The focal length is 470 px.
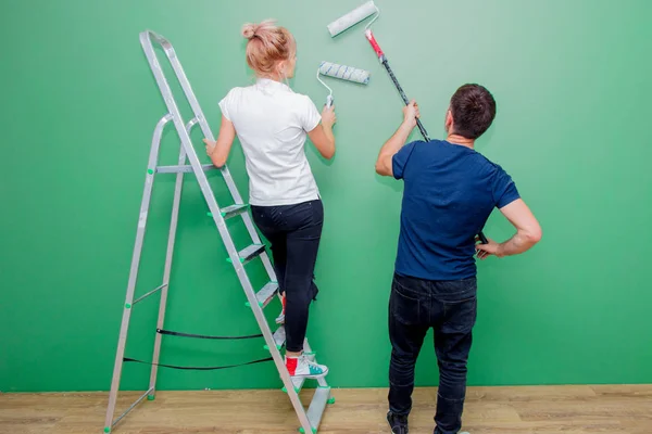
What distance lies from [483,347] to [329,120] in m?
1.20

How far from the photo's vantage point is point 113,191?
6.61 feet

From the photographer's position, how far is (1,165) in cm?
202

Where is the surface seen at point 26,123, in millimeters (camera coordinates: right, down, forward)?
(-1271, -399, 1987)

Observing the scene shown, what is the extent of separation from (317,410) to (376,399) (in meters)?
0.29

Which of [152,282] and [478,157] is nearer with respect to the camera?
[478,157]

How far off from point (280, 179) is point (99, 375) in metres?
1.36

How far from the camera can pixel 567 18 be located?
1.84 meters

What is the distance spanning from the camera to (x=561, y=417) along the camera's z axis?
1872mm

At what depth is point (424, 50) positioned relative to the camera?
187 cm

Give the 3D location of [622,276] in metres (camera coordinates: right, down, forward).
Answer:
(1.28, 0.26, 2.02)

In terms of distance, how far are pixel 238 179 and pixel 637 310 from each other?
1.82m

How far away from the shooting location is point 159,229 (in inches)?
80.4

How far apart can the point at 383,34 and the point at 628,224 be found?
4.26ft

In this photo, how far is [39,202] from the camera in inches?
80.4

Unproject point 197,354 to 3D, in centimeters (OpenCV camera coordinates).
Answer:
(-59, 63, 213)

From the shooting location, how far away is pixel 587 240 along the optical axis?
199cm

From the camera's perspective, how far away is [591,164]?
1931mm

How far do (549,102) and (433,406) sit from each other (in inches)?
53.0

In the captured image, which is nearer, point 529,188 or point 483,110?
point 483,110
